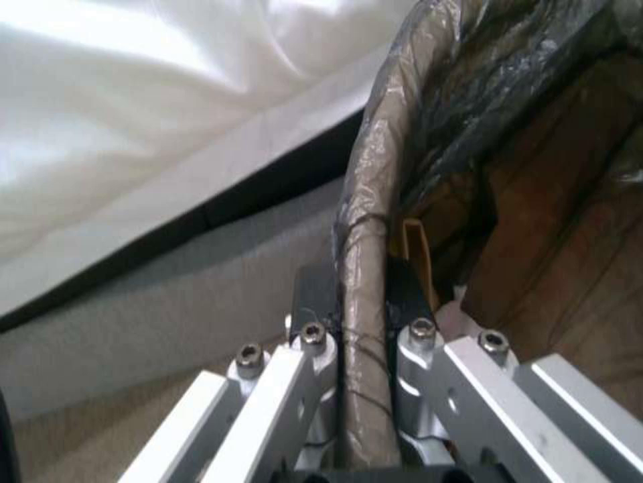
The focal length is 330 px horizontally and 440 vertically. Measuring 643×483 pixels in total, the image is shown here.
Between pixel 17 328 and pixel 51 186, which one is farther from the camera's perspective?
pixel 17 328

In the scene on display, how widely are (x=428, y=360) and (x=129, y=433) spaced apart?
0.55 meters

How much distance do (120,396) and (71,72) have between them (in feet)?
1.34

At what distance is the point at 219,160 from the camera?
0.995ft

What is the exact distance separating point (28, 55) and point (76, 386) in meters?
0.39

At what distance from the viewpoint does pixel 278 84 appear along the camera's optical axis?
0.28m

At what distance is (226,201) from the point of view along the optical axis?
0.39 m

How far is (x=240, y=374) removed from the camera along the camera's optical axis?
9.4cm

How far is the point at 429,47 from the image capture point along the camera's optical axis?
0.387 feet

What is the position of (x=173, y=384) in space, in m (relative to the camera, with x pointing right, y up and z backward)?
(-0.231, -0.164, -0.508)

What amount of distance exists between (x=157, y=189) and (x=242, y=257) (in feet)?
0.45

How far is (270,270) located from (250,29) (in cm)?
23.9

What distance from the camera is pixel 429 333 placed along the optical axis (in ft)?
0.31

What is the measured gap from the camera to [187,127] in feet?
0.89

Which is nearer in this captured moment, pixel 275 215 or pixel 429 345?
pixel 429 345

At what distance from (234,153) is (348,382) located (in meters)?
0.25

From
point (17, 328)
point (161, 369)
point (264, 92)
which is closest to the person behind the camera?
point (264, 92)

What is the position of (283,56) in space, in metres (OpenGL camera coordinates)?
(-0.030, 0.116, -0.268)

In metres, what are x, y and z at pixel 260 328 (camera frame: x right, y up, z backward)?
(-0.091, -0.096, -0.496)

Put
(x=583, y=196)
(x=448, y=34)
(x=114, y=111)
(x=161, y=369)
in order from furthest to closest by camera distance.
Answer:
1. (x=161, y=369)
2. (x=114, y=111)
3. (x=583, y=196)
4. (x=448, y=34)

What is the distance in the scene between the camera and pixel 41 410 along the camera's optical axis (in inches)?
18.83

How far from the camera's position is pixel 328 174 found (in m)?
0.43

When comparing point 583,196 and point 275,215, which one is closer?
point 583,196
